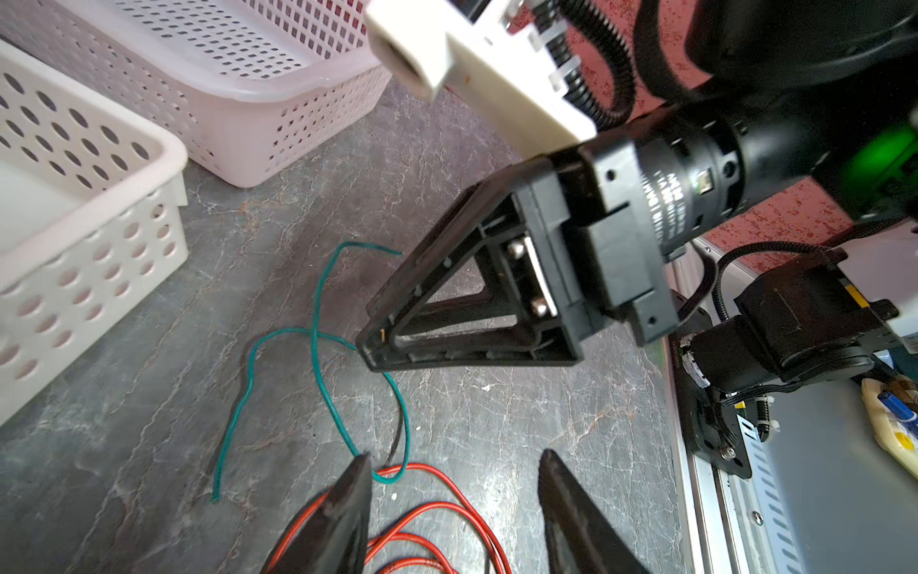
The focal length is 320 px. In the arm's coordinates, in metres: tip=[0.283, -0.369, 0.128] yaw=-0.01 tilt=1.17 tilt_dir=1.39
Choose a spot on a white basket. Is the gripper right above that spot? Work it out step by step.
White basket: pixel (91, 166)
Where the gripper would land: (375, 509)
Offset right in the picture ≈ -0.186 m
Offset up in the picture ≈ 0.137 m
Picture right, in the arm's axes = (cos(yaw), sin(yaw)) = (cos(-0.01), sin(-0.01)) = (1.000, -0.010)
Picture up, in the arm's axes = (-sin(yaw), cos(yaw)) = (0.010, 1.000)
Move = offset right · picture right + offset up · picture up = -0.186 · (1.000, -0.010) + 0.137 · (0.010, 1.000) = (-0.185, 0.139) m
New position = tip + move = (0.283, -0.369) + (-0.185, 0.139) = (0.098, -0.230) m
Distance to move = √((-0.185)² + 0.139²) = 0.231 m
Lined up (within 0.02 m)? 0.231 ≥ 0.02, so no
